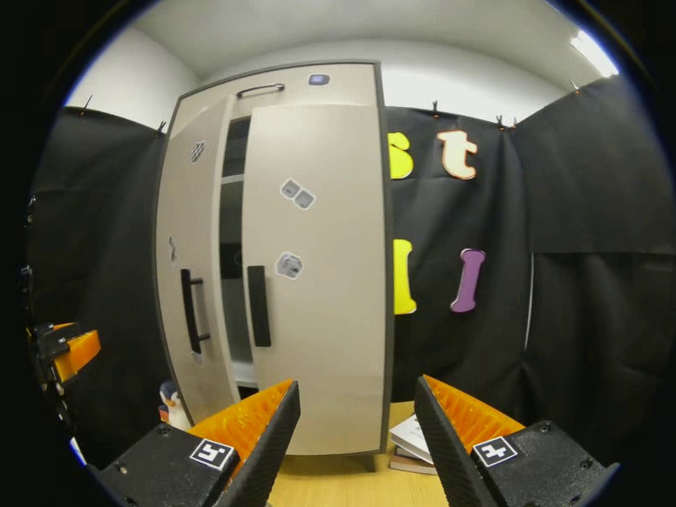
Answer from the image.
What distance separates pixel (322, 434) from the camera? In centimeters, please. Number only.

41.5

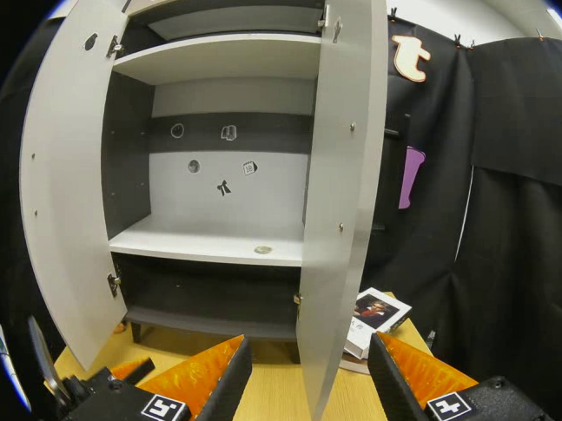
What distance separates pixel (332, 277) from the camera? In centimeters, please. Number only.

26.8

